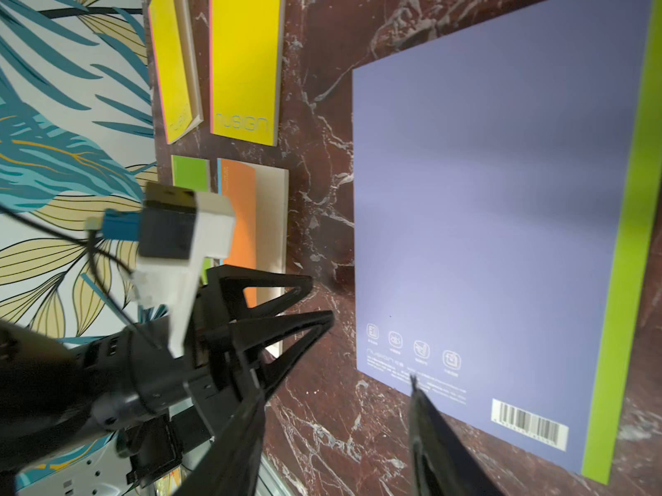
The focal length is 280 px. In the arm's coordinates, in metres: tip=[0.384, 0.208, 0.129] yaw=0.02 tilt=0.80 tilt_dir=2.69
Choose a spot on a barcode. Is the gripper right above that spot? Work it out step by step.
Barcode: at (529, 424)
Going straight down, the gripper lands at: (457, 310)
Error right in the picture ≈ 0.042 m
Error up in the picture ≈ -0.054 m
Picture right, in the arm's axes = (cos(yaw), sin(yaw)) = (cos(0.02), sin(0.02)) = (1.000, 0.020)
Picture up, in the arm's axes = (-sin(yaw), cos(yaw)) = (-0.020, 1.000)
Move = error right * picture right + error up * picture up = 0.042 * (1.000, 0.020) + (-0.054) * (-0.020, 1.000) = (0.043, -0.053) m
Target = tip + move = (0.384, 0.208) + (0.043, -0.053) = (0.427, 0.155) m
Distance to move = sqrt(0.043^2 + (-0.053)^2) = 0.068 m
Lined up (within 0.02 m)? 0.068 >= 0.02, so no
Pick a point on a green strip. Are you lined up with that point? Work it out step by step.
Green strip: at (632, 257)
Going straight down, the gripper lands at: (457, 310)
Error right in the picture ≈ 0.073 m
Error up in the picture ≈ 0.043 m
Picture right, in the arm's axes = (cos(yaw), sin(yaw)) = (cos(0.02), sin(0.02)) = (1.000, 0.020)
Picture up, in the arm's axes = (-sin(yaw), cos(yaw)) = (-0.020, 1.000)
Move = error right * picture right + error up * picture up = 0.073 * (1.000, 0.020) + 0.043 * (-0.020, 1.000) = (0.072, 0.044) m
Target = tip + move = (0.384, 0.208) + (0.072, 0.044) = (0.456, 0.252) m
Distance to move = sqrt(0.072^2 + 0.044^2) = 0.084 m
Lined up (within 0.02 m)? 0.084 >= 0.02, so no
